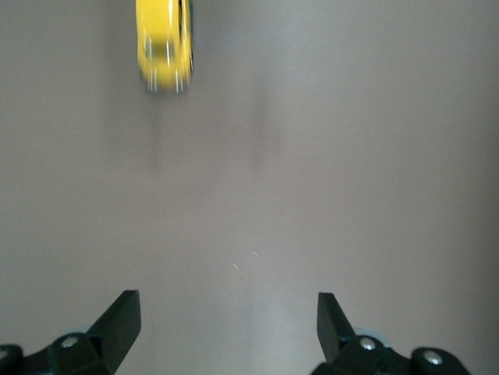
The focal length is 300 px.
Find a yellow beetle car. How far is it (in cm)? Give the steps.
Location: (164, 45)
Edge pixels: (137, 46), (191, 44)
Apparent size = sqrt((191 - 137)^2 + (46 - 44)^2) = 54 px
Physical size: about 4.5 cm
Depth = focal length * physical size / apparent size = 300 * 4.5 / 54 = 25.0 cm
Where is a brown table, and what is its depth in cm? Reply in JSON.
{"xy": [351, 156], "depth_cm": 28.9}
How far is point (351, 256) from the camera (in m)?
0.30
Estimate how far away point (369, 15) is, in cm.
27.4
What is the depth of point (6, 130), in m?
0.27
